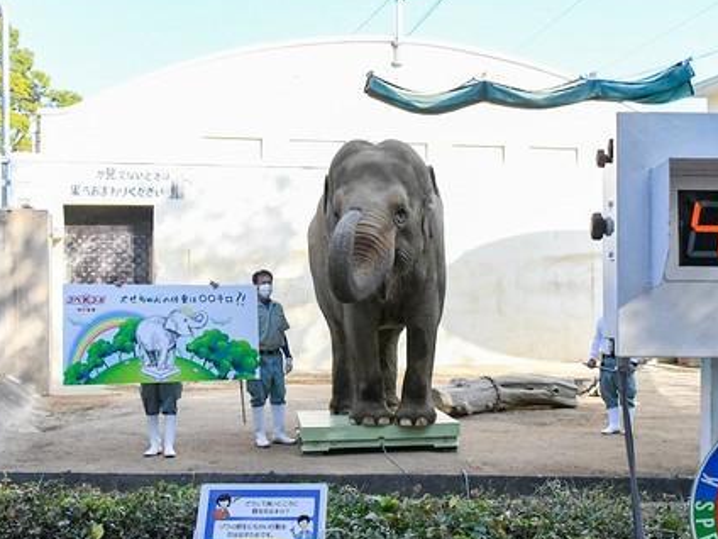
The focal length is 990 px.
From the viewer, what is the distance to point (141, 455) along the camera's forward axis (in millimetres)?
9060

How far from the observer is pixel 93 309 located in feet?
28.7

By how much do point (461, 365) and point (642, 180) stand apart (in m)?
15.9

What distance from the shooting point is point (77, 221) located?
17.5 m

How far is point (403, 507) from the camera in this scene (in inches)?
188

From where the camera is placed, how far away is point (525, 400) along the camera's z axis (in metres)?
12.2

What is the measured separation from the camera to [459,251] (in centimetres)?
1866

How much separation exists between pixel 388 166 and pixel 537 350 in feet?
36.3

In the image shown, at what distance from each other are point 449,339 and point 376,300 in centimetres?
1004

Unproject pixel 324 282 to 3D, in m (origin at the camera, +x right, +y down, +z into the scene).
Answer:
(-0.34, 0.13, 9.95)

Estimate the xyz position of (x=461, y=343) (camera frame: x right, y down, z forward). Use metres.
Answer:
(1.91, 1.37, 18.48)

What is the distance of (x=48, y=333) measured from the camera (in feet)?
47.7

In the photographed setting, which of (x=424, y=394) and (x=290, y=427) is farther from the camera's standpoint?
(x=290, y=427)

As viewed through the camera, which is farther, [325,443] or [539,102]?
[539,102]

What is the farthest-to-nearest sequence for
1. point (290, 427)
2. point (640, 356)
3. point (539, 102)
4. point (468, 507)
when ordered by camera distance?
point (539, 102), point (290, 427), point (468, 507), point (640, 356)

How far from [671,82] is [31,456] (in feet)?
31.0

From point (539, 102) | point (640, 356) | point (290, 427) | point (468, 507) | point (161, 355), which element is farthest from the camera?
point (539, 102)

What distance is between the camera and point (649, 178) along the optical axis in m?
2.61

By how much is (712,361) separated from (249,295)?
21.1ft

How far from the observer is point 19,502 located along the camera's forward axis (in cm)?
493

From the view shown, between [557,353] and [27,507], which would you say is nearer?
[27,507]

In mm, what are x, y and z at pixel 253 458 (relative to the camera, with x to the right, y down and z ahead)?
(-919, 1647, 8781)

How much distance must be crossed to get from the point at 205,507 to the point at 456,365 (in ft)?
47.9
